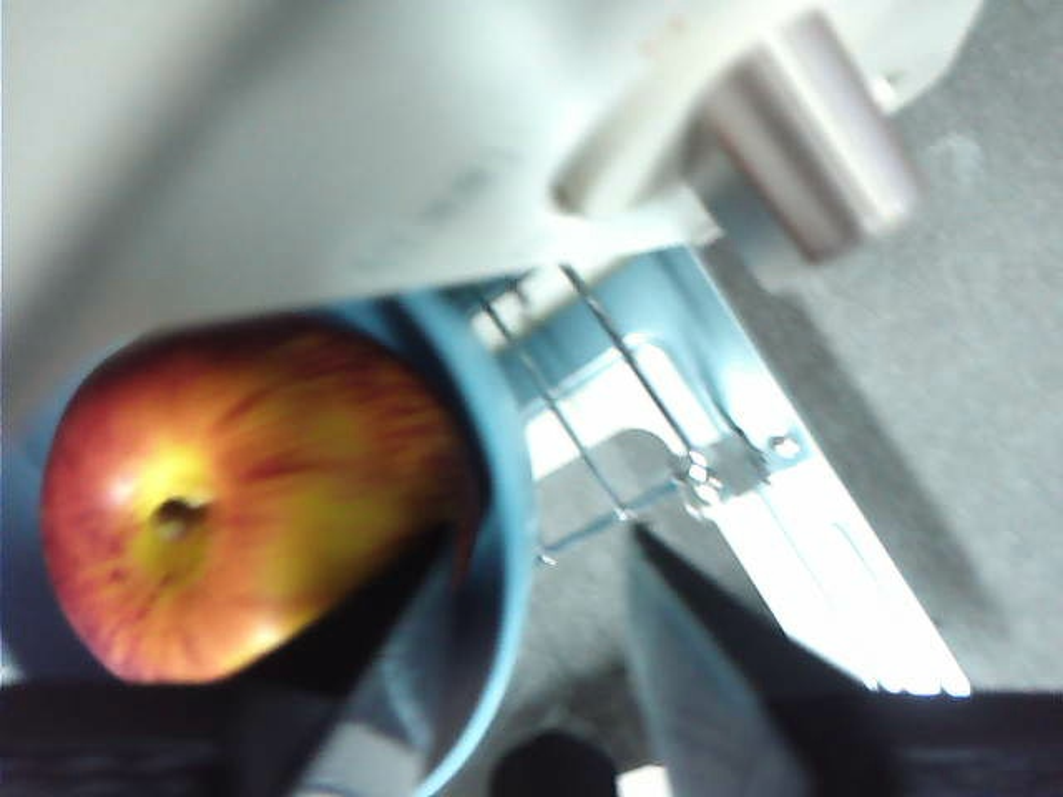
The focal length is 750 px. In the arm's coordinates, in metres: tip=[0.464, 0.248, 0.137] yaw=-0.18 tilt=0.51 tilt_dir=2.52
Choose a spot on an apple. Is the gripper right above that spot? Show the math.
Apple: at (233, 500)
Going straight down, the gripper lands at: (544, 540)
Gap right in the image ≈ -0.034 m
Gap up in the image ≈ 0.012 m
Image right, in the arm's axes = (cos(yaw), sin(yaw)) = (cos(-0.18), sin(-0.18)) = (0.984, -0.179)
Image up, in the arm's axes = (-sin(yaw), cos(yaw)) = (0.179, 0.984)
Move = gap right · image right + gap up · image up = -0.034 · (0.984, -0.179) + 0.012 · (0.179, 0.984) = (-0.031, 0.018) m
Target = tip + move = (0.464, 0.248) + (-0.031, 0.018) = (0.433, 0.266) m
Length of the move = √((-0.031)² + 0.018²) = 0.036 m
Lined up (within 0.02 m)? 0.036 ≥ 0.02, so no
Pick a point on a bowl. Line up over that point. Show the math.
Bowl: at (499, 500)
Going straight down, the gripper lands at: (544, 540)
Gap right in the image ≈ -0.004 m
Gap up in the image ≈ 0.008 m
Image right, in the arm's axes = (cos(yaw), sin(yaw)) = (cos(-0.18), sin(-0.18)) = (0.984, -0.179)
Image up, in the arm's axes = (-sin(yaw), cos(yaw)) = (0.179, 0.984)
Move = gap right · image right + gap up · image up = -0.004 · (0.984, -0.179) + 0.008 · (0.179, 0.984) = (-0.003, 0.009) m
Target = tip + move = (0.464, 0.248) + (-0.003, 0.009) = (0.461, 0.257) m
Length of the move = √((-0.003)² + 0.009²) = 0.009 m
Lined up before moving (within 0.02 m)? 0.009 < 0.02, so yes
